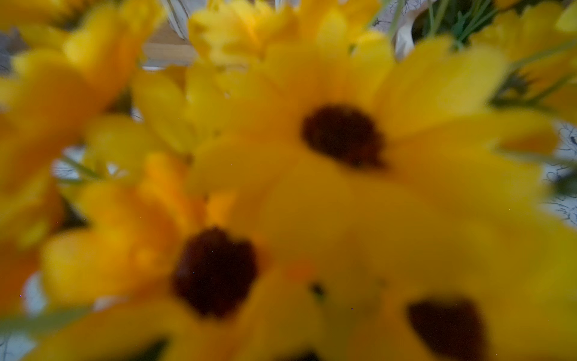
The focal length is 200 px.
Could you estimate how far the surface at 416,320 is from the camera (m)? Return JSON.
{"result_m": 0.059}

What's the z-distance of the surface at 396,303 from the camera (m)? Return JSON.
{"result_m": 0.060}

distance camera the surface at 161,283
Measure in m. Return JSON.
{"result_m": 0.063}

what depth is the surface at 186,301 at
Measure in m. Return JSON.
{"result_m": 0.060}

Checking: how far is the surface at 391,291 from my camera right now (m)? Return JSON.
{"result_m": 0.061}

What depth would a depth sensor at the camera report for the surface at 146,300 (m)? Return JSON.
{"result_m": 0.059}

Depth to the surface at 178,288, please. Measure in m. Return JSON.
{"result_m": 0.062}

